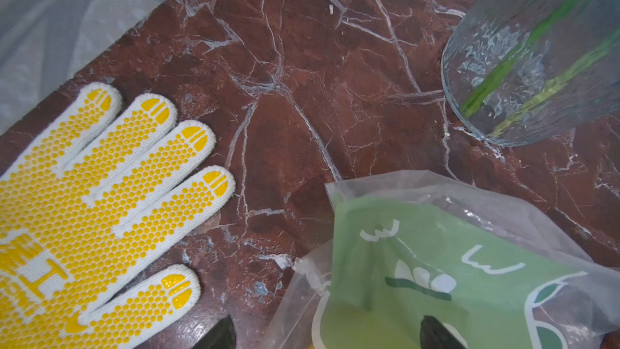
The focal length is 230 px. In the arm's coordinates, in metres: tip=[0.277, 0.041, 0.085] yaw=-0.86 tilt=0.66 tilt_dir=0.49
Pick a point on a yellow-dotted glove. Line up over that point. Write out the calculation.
Yellow-dotted glove: at (89, 225)
Going straight down, the gripper lands at: (310, 290)
Offset right in the image ≈ -0.145 m
Offset up in the image ≈ 0.043 m
Image right, in the arm's axes = (cos(yaw), sin(yaw)) = (cos(-0.86), sin(-0.86)) = (0.652, -0.758)
Image up, in the arm's axes = (-sin(yaw), cos(yaw)) = (0.758, 0.652)
Move = offset right × image right + offset up × image up = -0.145 × (0.652, -0.758) + 0.043 × (0.758, 0.652) = (-0.062, 0.138) m
New position = tip + move = (0.277, 0.041) + (-0.062, 0.138) = (0.215, 0.179) m
Length of the move = √((-0.062)² + 0.138²) = 0.151 m
Lined up to begin with (within 0.02 m)? 0.151 ≥ 0.02, so no
